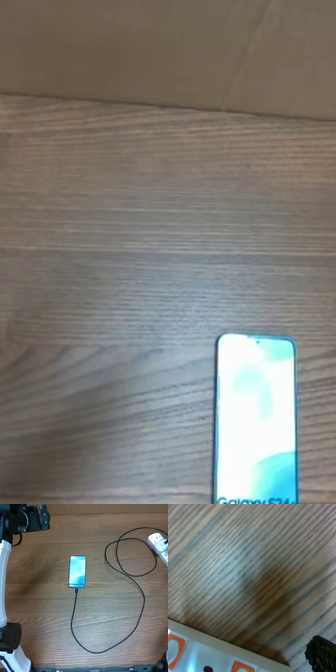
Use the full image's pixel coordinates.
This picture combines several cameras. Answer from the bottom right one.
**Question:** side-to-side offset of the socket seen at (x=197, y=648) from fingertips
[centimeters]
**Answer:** left by 2.9 centimeters

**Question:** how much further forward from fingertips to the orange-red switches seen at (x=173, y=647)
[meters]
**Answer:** 0.010 meters

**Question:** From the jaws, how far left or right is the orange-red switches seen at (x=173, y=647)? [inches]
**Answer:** left by 1.8 inches

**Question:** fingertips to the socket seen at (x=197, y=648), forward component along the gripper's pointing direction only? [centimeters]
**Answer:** 0.9 centimeters

